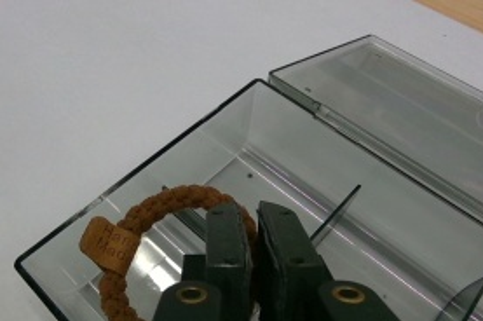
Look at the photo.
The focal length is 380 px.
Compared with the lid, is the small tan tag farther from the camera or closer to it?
closer
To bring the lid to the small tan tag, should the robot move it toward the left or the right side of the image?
left
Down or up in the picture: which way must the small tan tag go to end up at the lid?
up
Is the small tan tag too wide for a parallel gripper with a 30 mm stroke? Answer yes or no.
no
